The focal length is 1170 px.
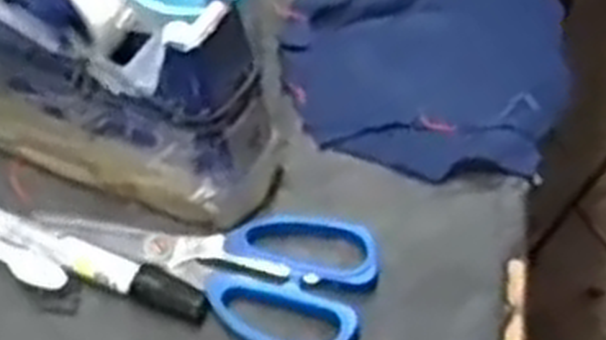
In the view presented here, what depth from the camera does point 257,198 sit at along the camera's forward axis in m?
0.611

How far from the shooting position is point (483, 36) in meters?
0.681

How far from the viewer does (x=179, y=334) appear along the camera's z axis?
56.9 centimetres

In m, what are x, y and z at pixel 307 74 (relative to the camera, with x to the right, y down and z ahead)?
(0.002, -0.054, 0.668)

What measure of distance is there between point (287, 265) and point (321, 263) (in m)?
0.017

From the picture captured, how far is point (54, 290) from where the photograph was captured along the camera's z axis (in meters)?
0.578

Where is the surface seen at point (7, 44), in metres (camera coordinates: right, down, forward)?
(-0.148, -0.063, 0.582)

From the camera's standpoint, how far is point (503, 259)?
601mm

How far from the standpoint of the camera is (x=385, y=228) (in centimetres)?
60.0

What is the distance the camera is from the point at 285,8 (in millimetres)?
706

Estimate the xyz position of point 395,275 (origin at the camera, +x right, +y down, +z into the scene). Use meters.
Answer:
(0.046, 0.053, 0.588)

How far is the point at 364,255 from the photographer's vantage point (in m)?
0.589

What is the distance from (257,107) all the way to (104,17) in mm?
88

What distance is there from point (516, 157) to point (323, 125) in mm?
106

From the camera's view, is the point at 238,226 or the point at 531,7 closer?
the point at 238,226

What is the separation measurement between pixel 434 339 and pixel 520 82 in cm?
16.7

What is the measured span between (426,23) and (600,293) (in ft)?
3.014

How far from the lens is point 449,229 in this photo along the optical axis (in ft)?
1.991

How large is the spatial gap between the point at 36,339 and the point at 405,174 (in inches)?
8.29

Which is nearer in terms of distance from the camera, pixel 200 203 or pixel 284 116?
pixel 200 203
